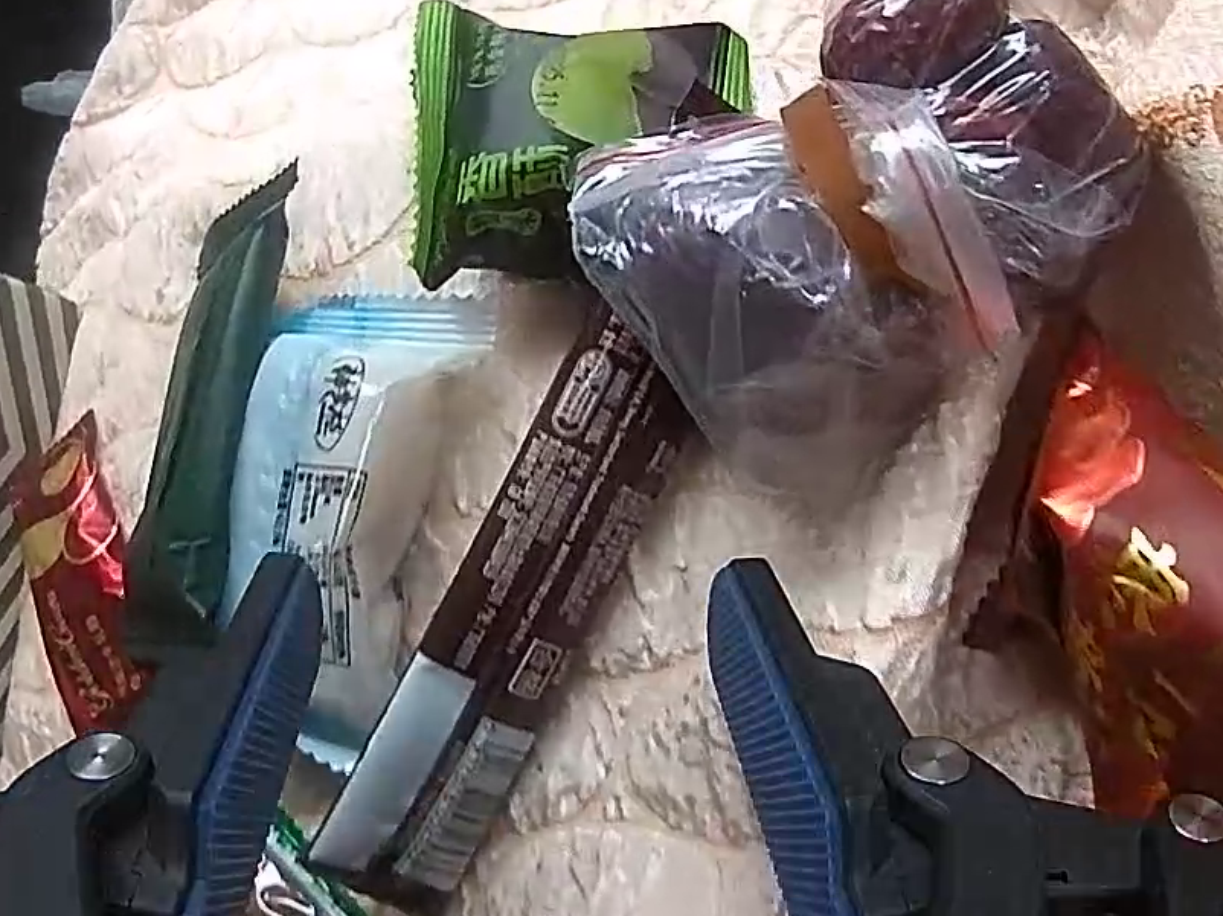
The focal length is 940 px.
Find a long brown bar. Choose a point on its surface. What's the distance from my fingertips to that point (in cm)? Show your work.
Where the fingertips would meet: pixel (515, 615), depth ≈ 12.9 cm
Long brown bar: pixel (523, 552), depth ≈ 13.9 cm
Ahead = object depth − fingertip depth = 13.9 − 12.9 = 1.0 cm
Right of the fingertips ≈ 0.1 cm
Down from the fingertips ≈ -0.7 cm
Total distance = √(ahead² + right² + down²) = √(1.0² + 0.1² + (-0.7)²) = 1.2 cm
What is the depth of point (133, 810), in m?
0.071
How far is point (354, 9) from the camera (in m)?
0.245
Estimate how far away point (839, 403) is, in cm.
11.1
